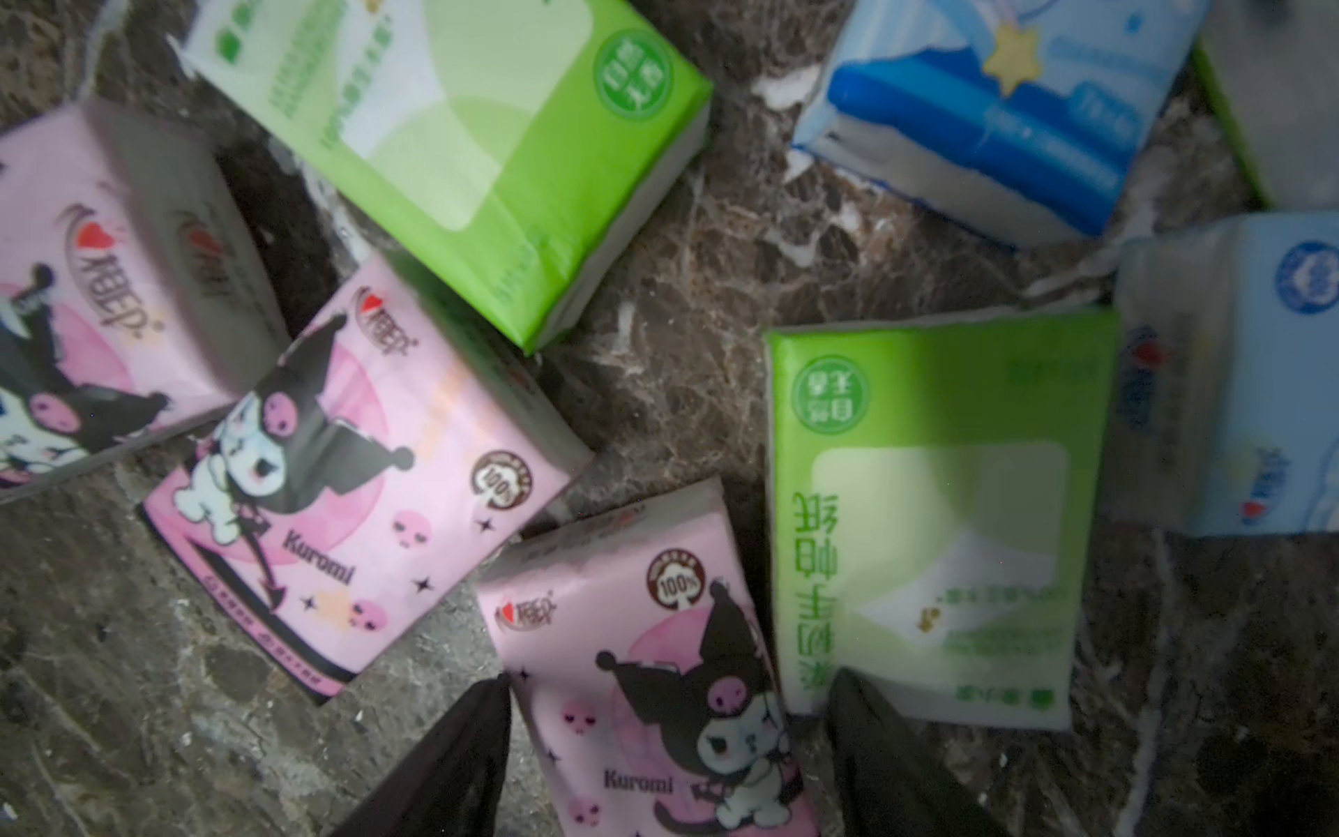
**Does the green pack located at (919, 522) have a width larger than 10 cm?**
no

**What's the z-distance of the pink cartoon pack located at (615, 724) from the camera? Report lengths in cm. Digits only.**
9.2

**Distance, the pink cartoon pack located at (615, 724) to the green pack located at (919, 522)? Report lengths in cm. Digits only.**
6.7

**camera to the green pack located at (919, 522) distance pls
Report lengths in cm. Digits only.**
8.1

